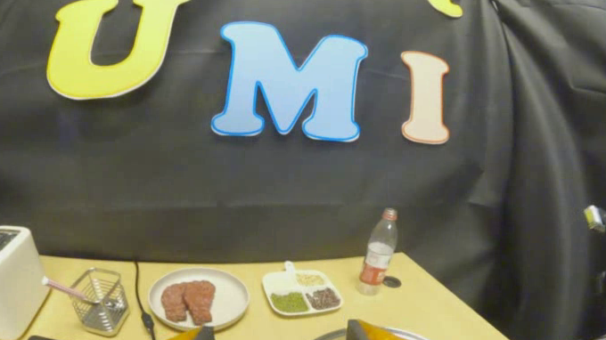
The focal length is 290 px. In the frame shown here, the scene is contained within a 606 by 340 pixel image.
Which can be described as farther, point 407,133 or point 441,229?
point 441,229

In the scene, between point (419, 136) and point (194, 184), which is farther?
point (419, 136)

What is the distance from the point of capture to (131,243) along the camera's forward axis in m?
0.58

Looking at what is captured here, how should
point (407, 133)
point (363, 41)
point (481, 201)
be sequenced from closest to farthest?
point (363, 41) → point (407, 133) → point (481, 201)

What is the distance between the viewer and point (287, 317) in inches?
19.52

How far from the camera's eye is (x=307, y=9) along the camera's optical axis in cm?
61.3

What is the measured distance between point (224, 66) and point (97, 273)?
0.56m

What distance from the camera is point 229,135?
0.60 m

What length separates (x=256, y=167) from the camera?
63.7 cm

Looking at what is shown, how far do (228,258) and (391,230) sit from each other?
41.3 centimetres

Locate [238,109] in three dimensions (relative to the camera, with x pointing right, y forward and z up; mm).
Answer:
(-136, 595, 151)

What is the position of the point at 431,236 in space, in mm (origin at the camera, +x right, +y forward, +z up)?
(447, 881, -242)

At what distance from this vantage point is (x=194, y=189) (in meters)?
0.60

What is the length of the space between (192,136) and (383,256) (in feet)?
1.68

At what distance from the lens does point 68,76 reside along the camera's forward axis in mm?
434

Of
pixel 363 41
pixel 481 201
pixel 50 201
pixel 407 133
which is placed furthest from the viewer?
pixel 481 201

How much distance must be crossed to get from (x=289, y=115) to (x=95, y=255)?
0.63m

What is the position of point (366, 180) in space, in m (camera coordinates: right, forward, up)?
(0.169, 0.740, -0.028)

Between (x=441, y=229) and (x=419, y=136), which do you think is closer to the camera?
(x=419, y=136)

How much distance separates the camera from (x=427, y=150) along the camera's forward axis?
2.564 feet

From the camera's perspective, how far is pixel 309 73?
0.63 metres

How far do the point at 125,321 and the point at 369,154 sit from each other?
2.333ft

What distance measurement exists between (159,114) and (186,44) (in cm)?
19.1
